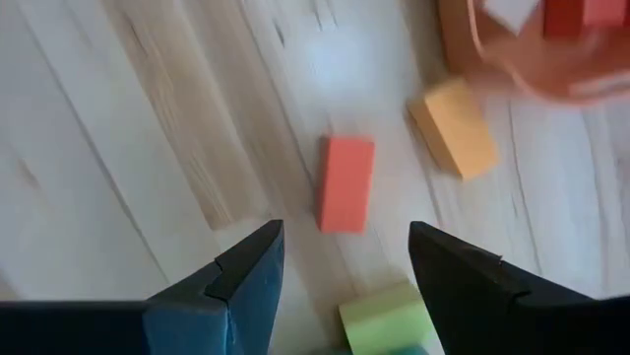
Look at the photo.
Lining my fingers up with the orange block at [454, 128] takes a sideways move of 73 mm right.
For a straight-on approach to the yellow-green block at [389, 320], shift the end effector 38 mm right and 112 mm down.
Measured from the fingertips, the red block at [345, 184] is 86 mm away.
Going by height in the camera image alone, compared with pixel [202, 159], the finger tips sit lower.
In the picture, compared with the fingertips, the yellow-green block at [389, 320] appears lower.
